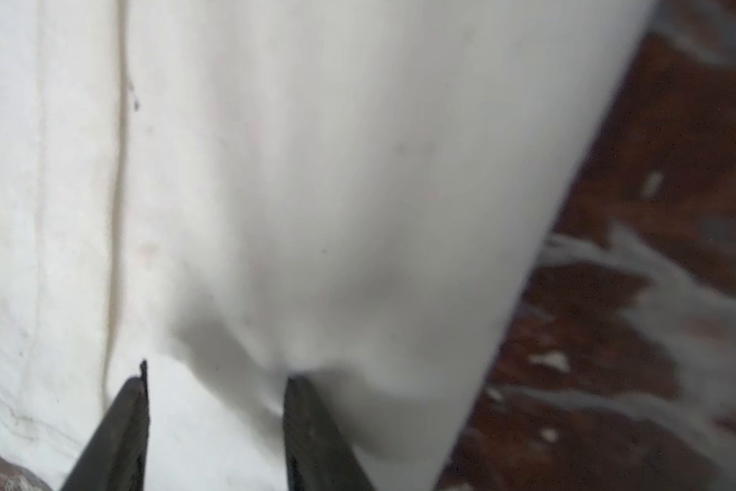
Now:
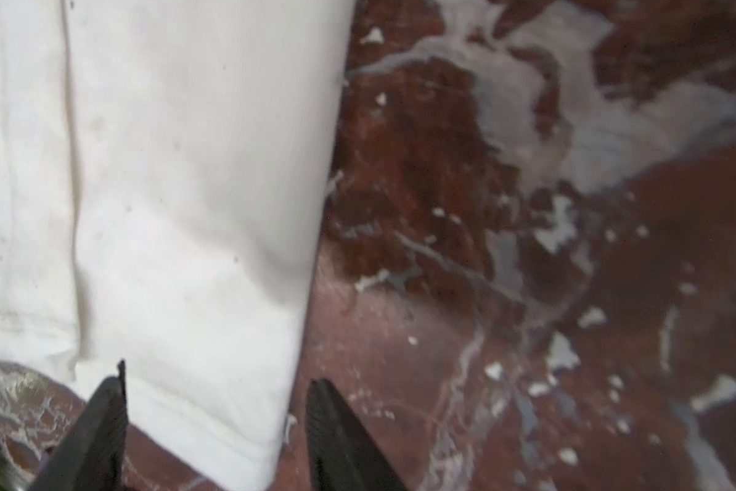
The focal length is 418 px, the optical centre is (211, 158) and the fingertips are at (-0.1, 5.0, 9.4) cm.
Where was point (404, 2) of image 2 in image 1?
[613, 340]
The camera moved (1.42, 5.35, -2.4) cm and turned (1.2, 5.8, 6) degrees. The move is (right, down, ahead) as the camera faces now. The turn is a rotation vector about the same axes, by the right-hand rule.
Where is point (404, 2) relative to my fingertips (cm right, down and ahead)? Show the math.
Same point in image 1: (613, 340)
Lens distortion: small
Without the rotation = (613, 340) rotated by (-1.2, -5.8, -6) degrees = (557, 296)
Parallax in y = 296 - 2 = 294 px
Pixels from centre = 296 - 158 = 138 px
Depth = (focal length * move down - pixels from centre * move ahead) / parallax = (418 * 5.35 - 138 * (-2.4)) / 294 = (2236.3 - (-331.2)) / 294 = 2567.5 / 294 = 8.7 cm
Right of the camera ≈ 4.1 cm
Down from the camera ≈ -3.1 cm
From the fingertips = (right, down, depth) - fingertips = (4.1, -3.1, 8.7) - (-0.1, 5.0, 9.4) = (4.2, -8.1, -0.7) cm
Between the fingers? no
